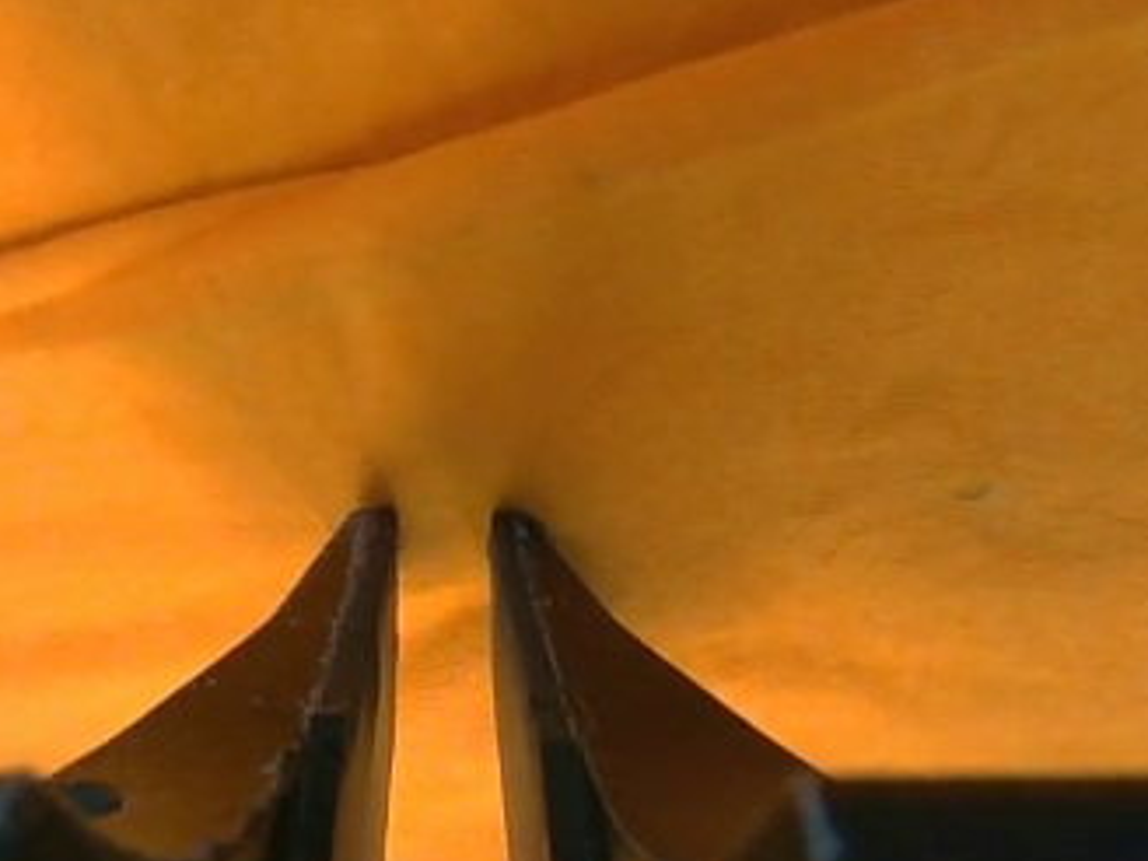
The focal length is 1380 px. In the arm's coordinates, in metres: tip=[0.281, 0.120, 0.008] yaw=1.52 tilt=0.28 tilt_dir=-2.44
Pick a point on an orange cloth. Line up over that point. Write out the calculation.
Orange cloth: at (838, 57)
Going straight down, the gripper lands at: (446, 532)
Offset right in the image ≈ 0.033 m
Offset up in the image ≈ 0.057 m
Image right, in the arm's axes = (cos(yaw), sin(yaw)) = (cos(1.52), sin(1.52)) = (0.051, 0.999)
Image up, in the arm's axes = (-sin(yaw), cos(yaw)) = (-0.999, 0.051)
Move = offset right × image right + offset up × image up = 0.033 × (0.051, 0.999) + 0.057 × (-0.999, 0.051) = (-0.055, 0.036) m
New position = tip + move = (0.281, 0.120) + (-0.055, 0.036) = (0.226, 0.156) m
Length of the move = √((-0.055)² + 0.036²) = 0.066 m
Lined up before moving (within 0.02 m)? 0.066 ≥ 0.02, so no
